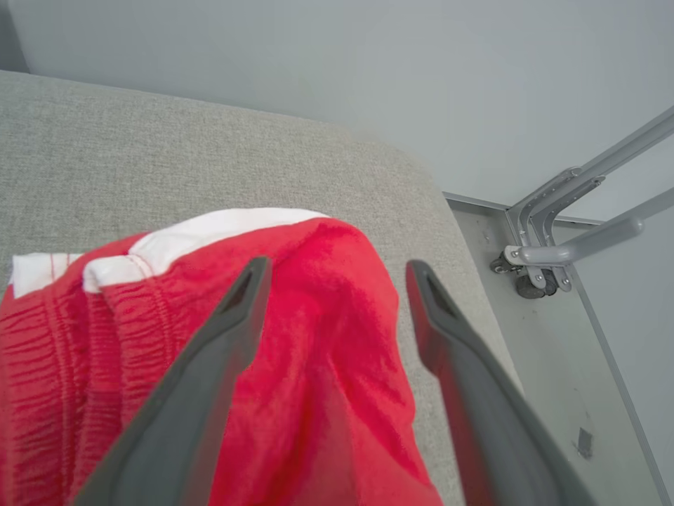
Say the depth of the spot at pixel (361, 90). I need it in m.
The depth is 0.528m.
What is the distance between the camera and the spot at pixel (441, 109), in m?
It's roughly 0.574m from the lens.
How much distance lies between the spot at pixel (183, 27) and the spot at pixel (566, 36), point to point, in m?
Around 0.521m, point to point.
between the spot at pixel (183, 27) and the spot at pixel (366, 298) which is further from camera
The spot at pixel (183, 27), it's more distant.
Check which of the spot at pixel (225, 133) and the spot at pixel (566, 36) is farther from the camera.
I think the spot at pixel (566, 36).
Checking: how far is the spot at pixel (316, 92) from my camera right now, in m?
0.518m, roughly.
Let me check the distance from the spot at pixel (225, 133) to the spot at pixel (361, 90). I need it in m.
About 0.372m.
